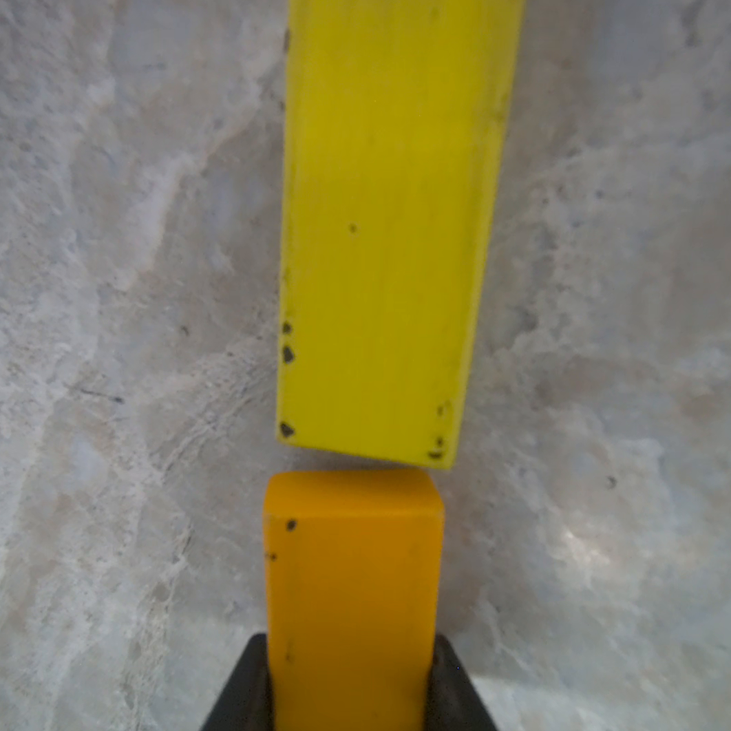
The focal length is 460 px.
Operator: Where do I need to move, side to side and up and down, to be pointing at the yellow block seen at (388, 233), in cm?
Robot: Right 0.4 centimeters / up 7.8 centimeters
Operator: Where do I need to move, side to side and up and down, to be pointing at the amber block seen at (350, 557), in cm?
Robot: Left 0.1 centimeters / up 3.4 centimeters
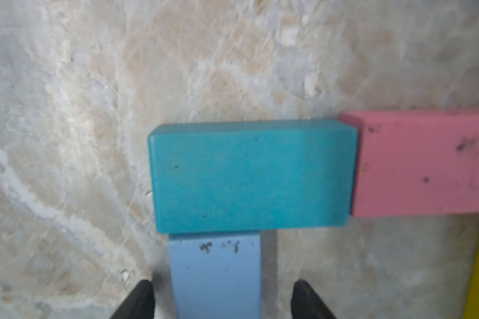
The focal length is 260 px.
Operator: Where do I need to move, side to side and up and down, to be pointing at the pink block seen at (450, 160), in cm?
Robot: Right 6.6 centimeters / up 5.1 centimeters
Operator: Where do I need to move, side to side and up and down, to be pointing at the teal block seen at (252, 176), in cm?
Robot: Right 0.7 centimeters / up 4.7 centimeters
